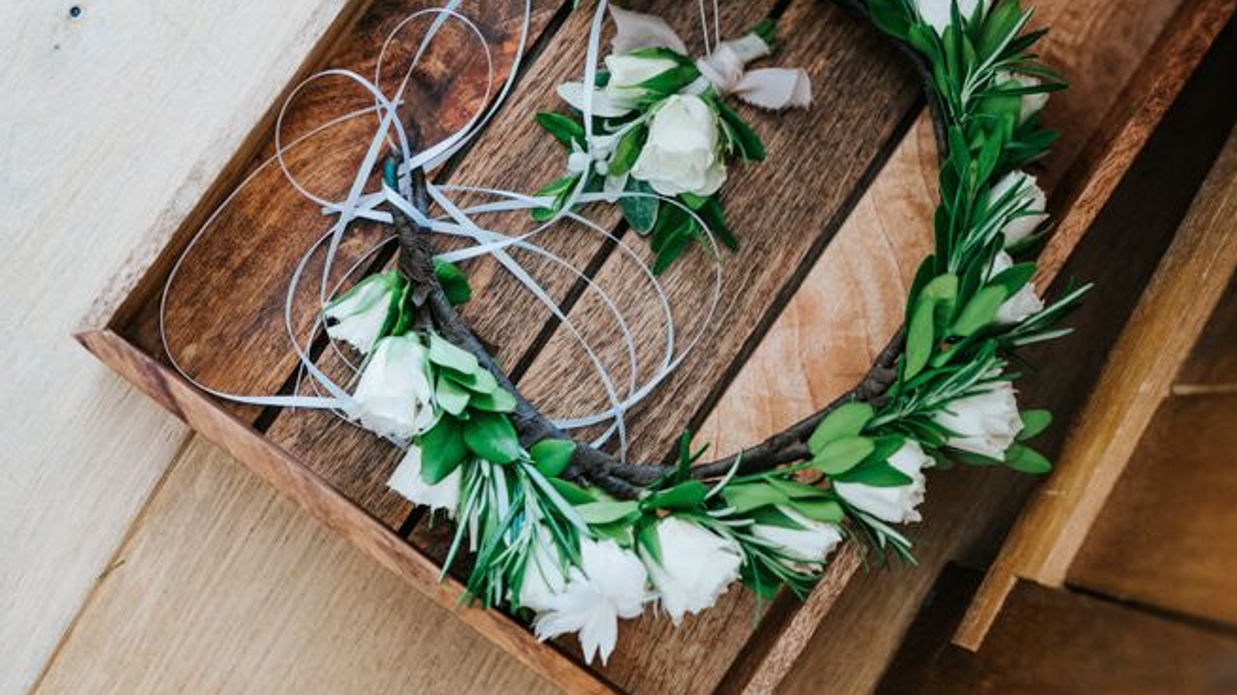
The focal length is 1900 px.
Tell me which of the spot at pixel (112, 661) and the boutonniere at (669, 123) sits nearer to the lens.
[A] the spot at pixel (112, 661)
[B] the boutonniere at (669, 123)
[B] the boutonniere at (669, 123)
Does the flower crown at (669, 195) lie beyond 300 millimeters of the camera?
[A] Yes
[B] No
[A] Yes
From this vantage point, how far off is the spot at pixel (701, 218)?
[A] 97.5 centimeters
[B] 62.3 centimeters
[B] 62.3 centimeters
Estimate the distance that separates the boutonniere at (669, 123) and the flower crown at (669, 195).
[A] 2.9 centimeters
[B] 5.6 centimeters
[A] 2.9 centimeters
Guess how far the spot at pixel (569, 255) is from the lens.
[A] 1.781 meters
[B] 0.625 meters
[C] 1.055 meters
[B] 0.625 meters
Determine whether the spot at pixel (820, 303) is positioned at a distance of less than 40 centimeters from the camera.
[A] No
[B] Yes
[A] No
